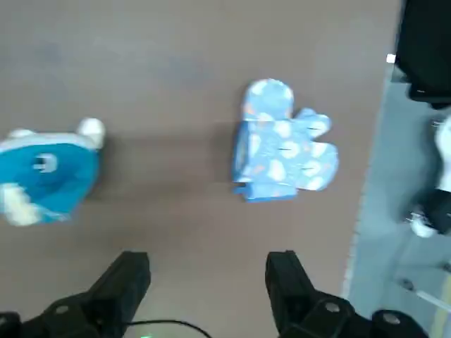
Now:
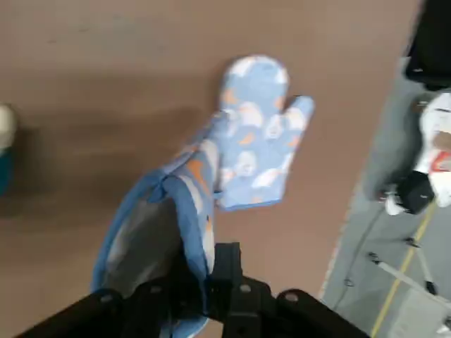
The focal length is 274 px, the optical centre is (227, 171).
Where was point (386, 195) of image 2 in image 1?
[412, 215]
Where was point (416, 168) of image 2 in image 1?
[438, 187]
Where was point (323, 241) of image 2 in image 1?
[339, 238]
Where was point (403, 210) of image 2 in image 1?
[433, 231]
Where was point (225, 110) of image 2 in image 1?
[246, 119]
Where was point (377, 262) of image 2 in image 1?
[413, 290]
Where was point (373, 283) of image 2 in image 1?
[413, 315]
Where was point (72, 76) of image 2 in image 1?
[141, 99]
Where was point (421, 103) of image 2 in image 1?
[435, 123]
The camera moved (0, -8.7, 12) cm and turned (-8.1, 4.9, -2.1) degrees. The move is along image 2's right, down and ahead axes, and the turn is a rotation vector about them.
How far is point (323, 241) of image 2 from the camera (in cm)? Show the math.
Match in image 1: (339, 238)
Lens distortion: small
Without the rotation = (339, 238) rotated by (8.1, -4.9, 2.1) degrees = (308, 200)
Parallax in y = 200 - 241 = -41 px
Pixels from centre = 200 - 171 = 29 px
Depth = (focal length × move down - pixels from centre × move ahead) / parallax = (274 × (-8.7) - 29 × 12) / (-41) = (-2383.8 - 348) / (-41) = -2731.8 / (-41) = 66.6 cm
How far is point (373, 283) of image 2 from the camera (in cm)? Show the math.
Match in image 1: (413, 315)
Lens distortion: small
Without the rotation = (413, 315) rotated by (8.1, -4.9, 2.1) degrees = (367, 269)
Parallax in y = 269 - 283 = -14 px
Pixels from centre = 269 - 171 = 98 px
Depth = (focal length × move down - pixels from centre × move ahead) / parallax = (274 × (-8.7) - 98 × 12) / (-14) = (-2383.8 - 1176) / (-14) = -3559.8 / (-14) = 254.3 cm
